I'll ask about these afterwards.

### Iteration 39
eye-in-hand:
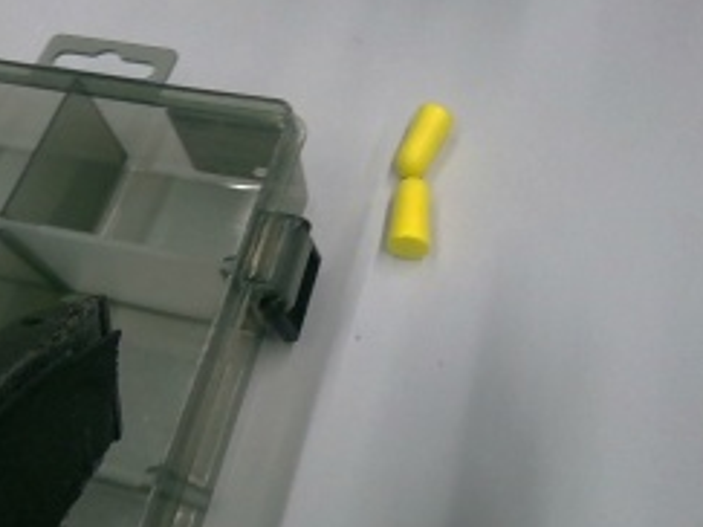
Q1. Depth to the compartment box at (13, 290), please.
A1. 17 cm

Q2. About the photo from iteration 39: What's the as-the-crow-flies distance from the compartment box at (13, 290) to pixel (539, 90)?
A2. 18 cm

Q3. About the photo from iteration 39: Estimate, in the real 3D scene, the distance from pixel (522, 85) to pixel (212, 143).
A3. 11 cm


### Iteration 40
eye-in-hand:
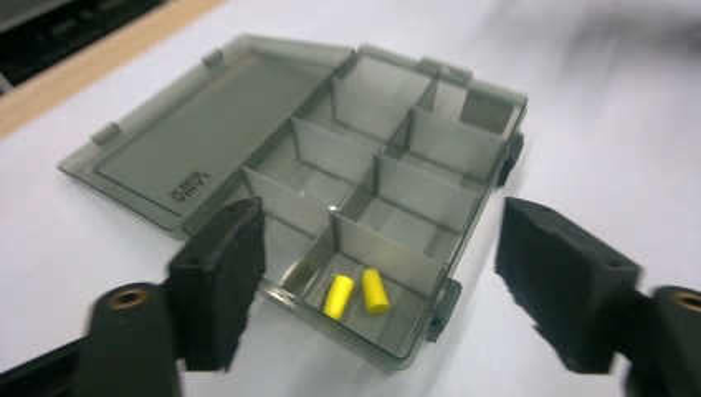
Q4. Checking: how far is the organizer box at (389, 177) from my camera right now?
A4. 22 cm

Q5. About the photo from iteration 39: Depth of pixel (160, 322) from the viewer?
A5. 18 cm

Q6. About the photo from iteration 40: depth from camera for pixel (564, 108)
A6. 30 cm

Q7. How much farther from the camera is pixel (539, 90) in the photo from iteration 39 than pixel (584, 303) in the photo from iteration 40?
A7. 15 cm

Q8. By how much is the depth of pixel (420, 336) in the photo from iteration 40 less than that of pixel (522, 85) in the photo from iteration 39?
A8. 6 cm

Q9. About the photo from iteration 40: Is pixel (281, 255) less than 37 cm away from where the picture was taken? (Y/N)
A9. Y

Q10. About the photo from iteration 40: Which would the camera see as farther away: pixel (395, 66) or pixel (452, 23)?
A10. Pixel (452, 23)

